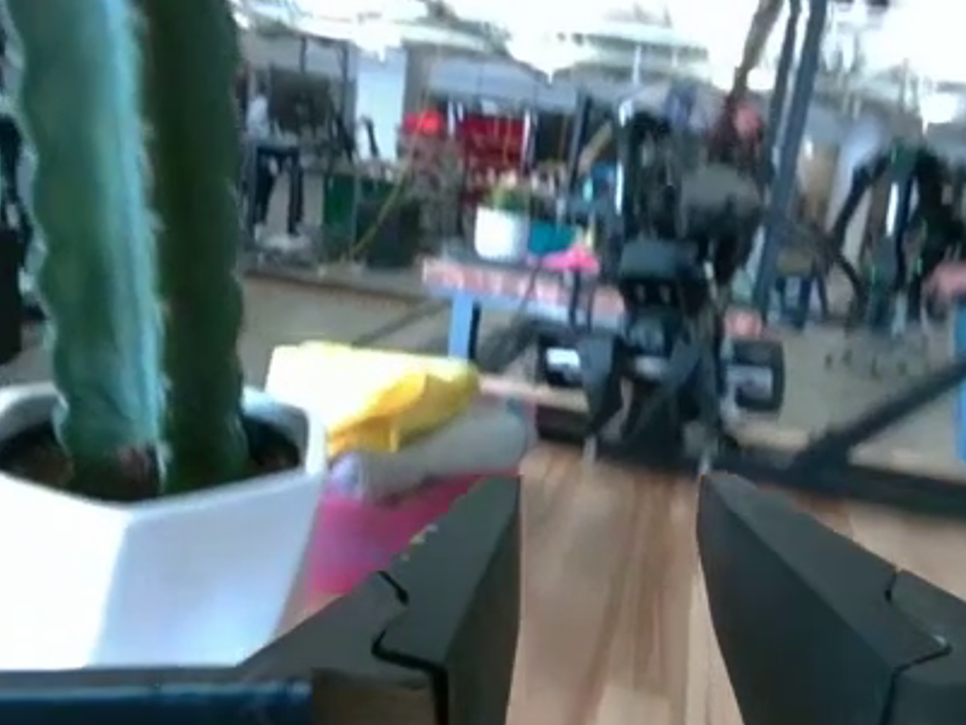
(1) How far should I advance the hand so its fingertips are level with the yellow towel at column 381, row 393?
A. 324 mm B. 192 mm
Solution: A. 324 mm
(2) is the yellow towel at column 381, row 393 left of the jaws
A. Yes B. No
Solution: A. Yes
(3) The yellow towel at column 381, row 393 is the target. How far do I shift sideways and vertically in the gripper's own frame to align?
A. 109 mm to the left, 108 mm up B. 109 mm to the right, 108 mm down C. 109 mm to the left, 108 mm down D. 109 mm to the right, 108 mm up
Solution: C. 109 mm to the left, 108 mm down
